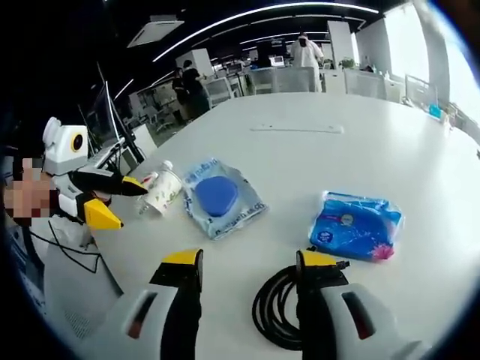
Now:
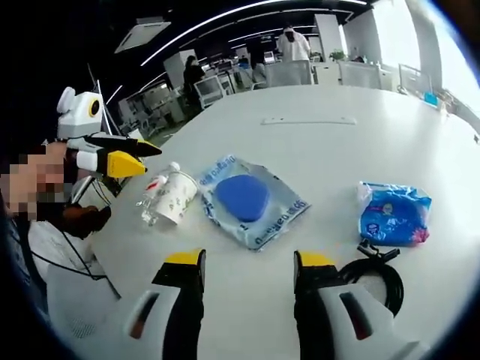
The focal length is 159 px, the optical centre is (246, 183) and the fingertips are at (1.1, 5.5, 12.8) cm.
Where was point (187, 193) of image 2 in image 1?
[172, 188]
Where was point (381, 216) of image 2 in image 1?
[338, 226]
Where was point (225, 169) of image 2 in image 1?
[208, 170]
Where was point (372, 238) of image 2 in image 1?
[321, 245]
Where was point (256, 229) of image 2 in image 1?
[218, 223]
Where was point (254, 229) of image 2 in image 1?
[217, 222]
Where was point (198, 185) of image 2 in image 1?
[182, 182]
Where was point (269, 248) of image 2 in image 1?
[224, 239]
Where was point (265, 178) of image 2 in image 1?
[238, 180]
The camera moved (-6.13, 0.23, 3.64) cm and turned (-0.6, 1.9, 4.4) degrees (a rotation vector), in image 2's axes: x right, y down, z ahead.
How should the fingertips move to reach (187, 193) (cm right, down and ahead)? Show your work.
In image 1: (172, 188)
Lens distortion: too large to triangulate
Depth by eye: about 26.7 cm
Right of the camera: about -10.4 cm
Down from the camera: about 1.9 cm
From the fingertips = (right, down, depth) - fingertips = (-10.4, 1.9, 26.7) - (1.1, 5.5, 12.8) = (-11.5, -3.6, 13.9) cm
Would the fingertips close on that exact spot? no
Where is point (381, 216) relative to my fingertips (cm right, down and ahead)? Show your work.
In image 1: (338, 226)
Lens distortion: too large to triangulate
Depth by eye: about 15.9 cm
Right of the camera: about 18.9 cm
Down from the camera: about 4.7 cm
From the fingertips = (right, down, depth) - fingertips = (18.9, 4.7, 15.9) - (1.1, 5.5, 12.8) = (17.8, -0.8, 3.1) cm
Would the fingertips close on that exact spot? no
